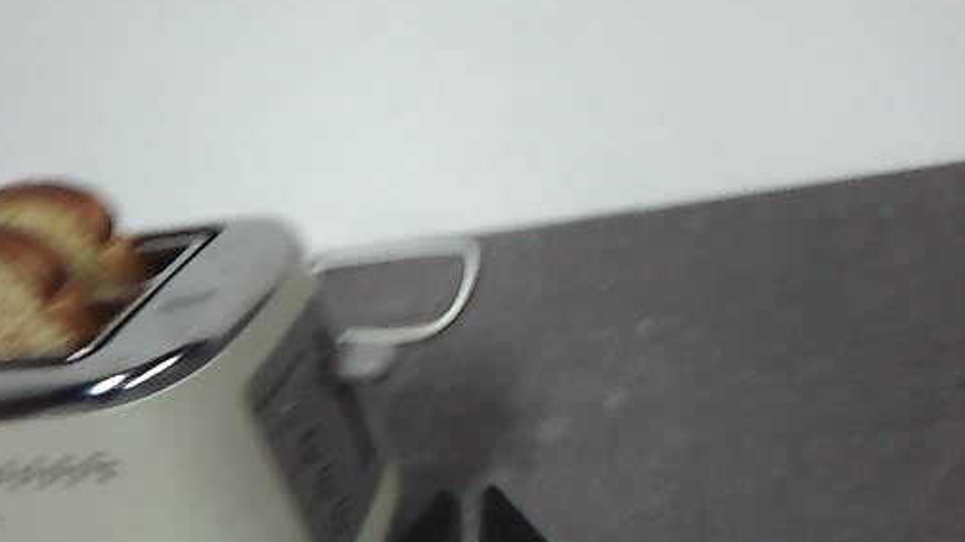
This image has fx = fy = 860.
Q: how far is the toaster at <87, 523> in front of gripper along the direction its pointing
Use a full sentence.
A: Along the tool axis, the toaster at <87, 523> sits beyond the tool tip by 18.1 centimetres.
Q: Is the toaster at <87, 523> leftward or rightward of the gripper? Use a full sentence.
A: Relative to my fingers, the toaster at <87, 523> is on my left.
Q: how about the toaster at <87, 523>, up or down from the gripper's centerline in the gripper cam? Use a full sentence.
A: From the wrist cam's viewpoint, getting the tool on the toaster at <87, 523> means going down.
